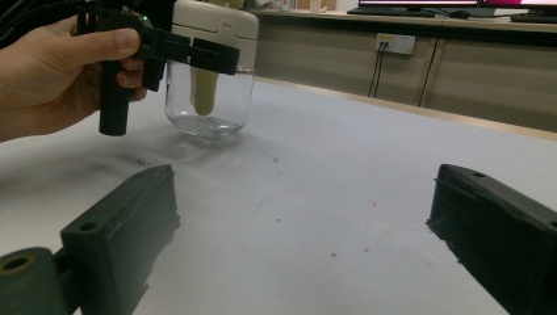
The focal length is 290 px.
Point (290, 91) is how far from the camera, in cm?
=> 48.6 centimeters.
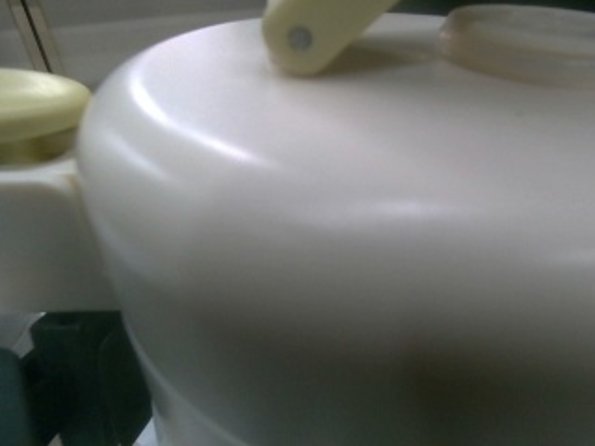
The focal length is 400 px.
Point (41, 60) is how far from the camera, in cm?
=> 112.8 centimeters.
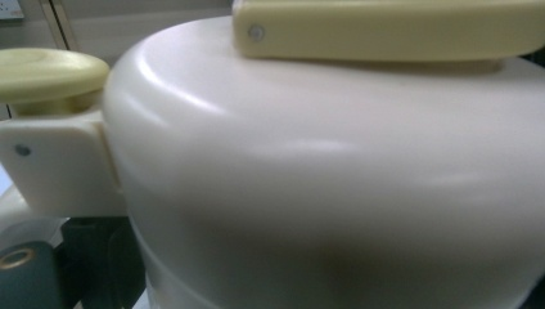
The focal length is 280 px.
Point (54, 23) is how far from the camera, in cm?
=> 101.2 centimeters.
